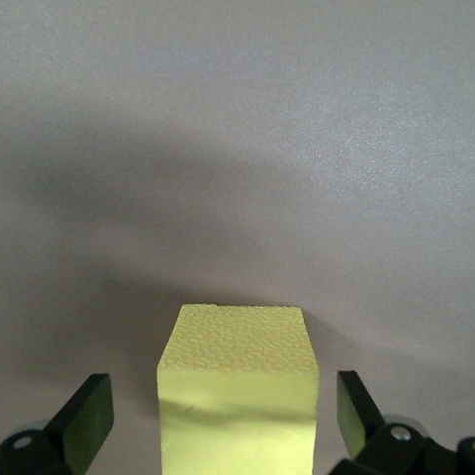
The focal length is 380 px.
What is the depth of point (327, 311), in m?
0.20
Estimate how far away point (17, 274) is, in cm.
19.0
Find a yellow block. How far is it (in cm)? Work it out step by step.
Pixel: (238, 370)
Opposite edges: (158, 389), (318, 389)
Size in pixels = 318 - 158 = 160 px
Physical size ≈ 5.8 cm
Depth = focal length * physical size / size in pixels = 380 * 5.8 / 160 = 13.8 cm
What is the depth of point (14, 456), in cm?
9.7
